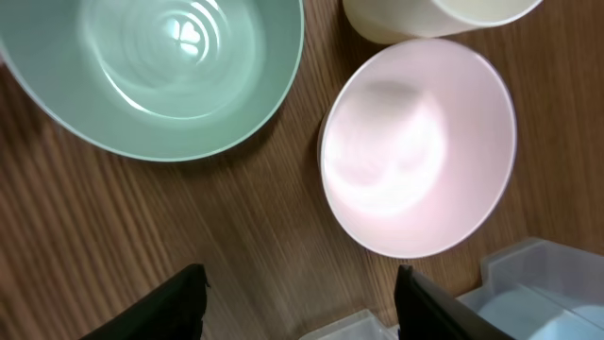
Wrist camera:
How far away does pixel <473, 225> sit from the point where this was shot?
18.6 centimetres.
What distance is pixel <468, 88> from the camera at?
19.0 centimetres.
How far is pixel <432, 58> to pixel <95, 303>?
24.9 centimetres.
